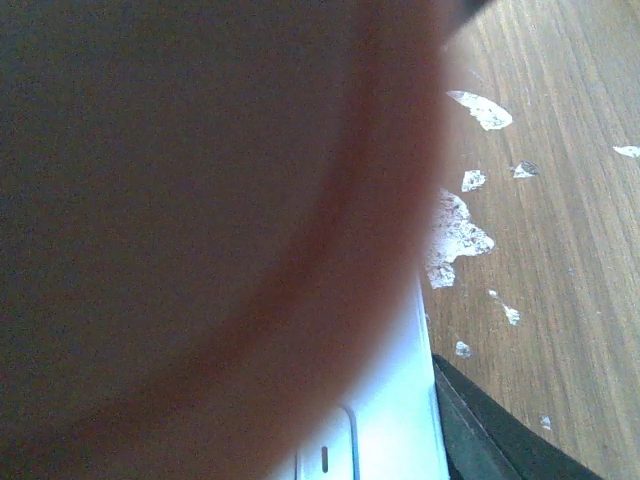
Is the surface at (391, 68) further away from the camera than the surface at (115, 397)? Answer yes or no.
yes
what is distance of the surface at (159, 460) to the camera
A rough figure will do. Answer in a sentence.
The surface at (159, 460) is at a depth of 103 mm.
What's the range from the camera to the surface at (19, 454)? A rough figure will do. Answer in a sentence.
The z-distance from the camera to the surface at (19, 454) is 104 mm.
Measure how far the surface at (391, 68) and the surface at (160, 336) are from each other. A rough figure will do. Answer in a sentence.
The distance of the surface at (391, 68) from the surface at (160, 336) is about 136 mm.
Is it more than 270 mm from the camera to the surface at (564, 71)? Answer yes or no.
no
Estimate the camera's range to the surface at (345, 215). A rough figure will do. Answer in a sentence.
The z-distance from the camera to the surface at (345, 215) is 131 mm.
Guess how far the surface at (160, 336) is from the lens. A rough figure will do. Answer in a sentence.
Measured from the camera, the surface at (160, 336) is 118 mm away.
